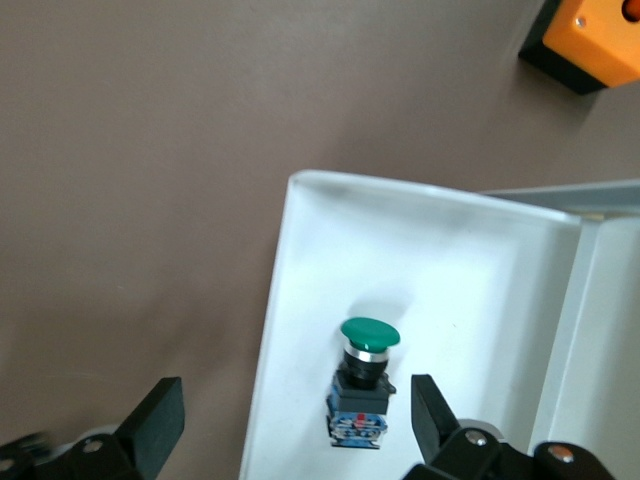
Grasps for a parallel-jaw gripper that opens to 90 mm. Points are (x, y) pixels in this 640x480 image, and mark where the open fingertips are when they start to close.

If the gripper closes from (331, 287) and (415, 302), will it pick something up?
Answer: No

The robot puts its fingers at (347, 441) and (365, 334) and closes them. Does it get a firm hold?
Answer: No

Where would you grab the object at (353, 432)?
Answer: [[317, 374], [401, 381]]

